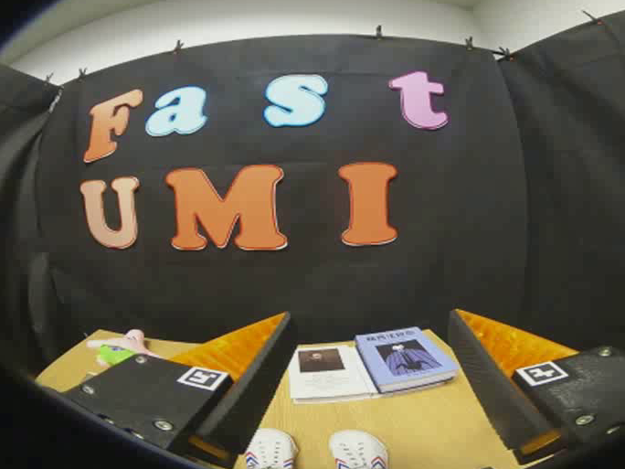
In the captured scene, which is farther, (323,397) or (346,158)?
(346,158)

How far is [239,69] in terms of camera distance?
85.6 centimetres

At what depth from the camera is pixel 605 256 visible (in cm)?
57.1

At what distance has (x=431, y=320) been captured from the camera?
2.928 feet

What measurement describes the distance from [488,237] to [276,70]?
962 mm

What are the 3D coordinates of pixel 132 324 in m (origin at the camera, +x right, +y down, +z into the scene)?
(-0.687, 0.384, 0.917)

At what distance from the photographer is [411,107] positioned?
2.819 ft

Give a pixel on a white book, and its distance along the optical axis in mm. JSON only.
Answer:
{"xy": [327, 373], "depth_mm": 683}

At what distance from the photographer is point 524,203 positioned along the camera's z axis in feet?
2.823

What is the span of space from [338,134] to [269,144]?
0.215 metres

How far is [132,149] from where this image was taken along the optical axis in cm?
87.4

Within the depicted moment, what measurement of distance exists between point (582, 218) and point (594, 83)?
527 millimetres

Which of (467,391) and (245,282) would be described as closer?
(467,391)

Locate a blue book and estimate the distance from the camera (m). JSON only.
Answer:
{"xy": [407, 360], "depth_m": 0.614}

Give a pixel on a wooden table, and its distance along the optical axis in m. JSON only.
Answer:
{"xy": [419, 429], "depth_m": 0.433}

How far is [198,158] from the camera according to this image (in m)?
0.874

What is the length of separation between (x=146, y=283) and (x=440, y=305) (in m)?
0.985

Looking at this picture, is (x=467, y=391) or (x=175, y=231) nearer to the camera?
(x=467, y=391)

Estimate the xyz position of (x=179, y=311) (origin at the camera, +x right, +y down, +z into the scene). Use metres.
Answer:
(-0.454, 0.294, 0.906)

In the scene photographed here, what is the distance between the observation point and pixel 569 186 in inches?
27.06
